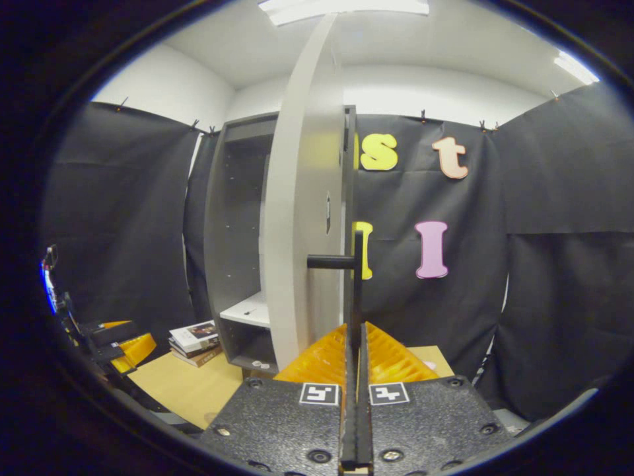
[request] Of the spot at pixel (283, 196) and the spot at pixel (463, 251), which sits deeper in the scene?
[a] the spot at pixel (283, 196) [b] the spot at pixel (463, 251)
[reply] b
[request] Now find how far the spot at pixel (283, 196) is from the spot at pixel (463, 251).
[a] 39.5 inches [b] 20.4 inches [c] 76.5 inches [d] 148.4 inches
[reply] a
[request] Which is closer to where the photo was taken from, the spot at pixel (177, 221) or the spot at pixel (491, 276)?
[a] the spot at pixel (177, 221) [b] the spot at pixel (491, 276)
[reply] b
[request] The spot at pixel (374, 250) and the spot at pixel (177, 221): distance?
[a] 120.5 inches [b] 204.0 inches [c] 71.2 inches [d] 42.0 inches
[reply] d
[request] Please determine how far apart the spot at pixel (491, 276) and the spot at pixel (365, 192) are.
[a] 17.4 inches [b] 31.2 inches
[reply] b
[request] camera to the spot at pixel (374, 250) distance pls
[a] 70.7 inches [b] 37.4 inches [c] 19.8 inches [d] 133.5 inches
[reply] b
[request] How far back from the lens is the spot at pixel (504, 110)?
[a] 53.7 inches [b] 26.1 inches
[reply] b
